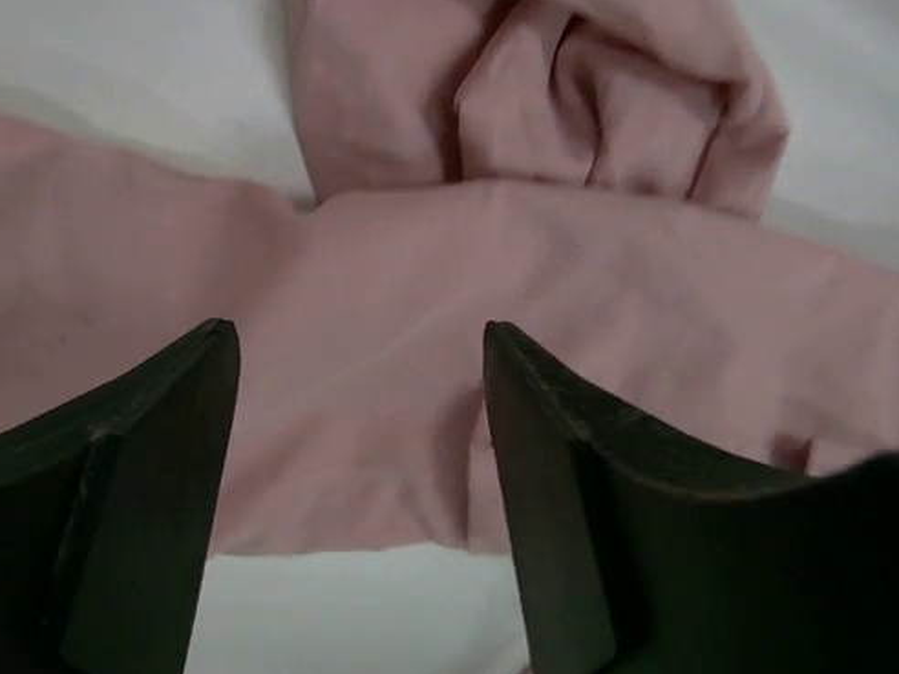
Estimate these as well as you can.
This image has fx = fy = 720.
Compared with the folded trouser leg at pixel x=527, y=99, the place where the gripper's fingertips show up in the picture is lower.
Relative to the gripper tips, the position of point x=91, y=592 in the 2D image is lower.
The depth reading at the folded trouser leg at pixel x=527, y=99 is 28.5 centimeters.
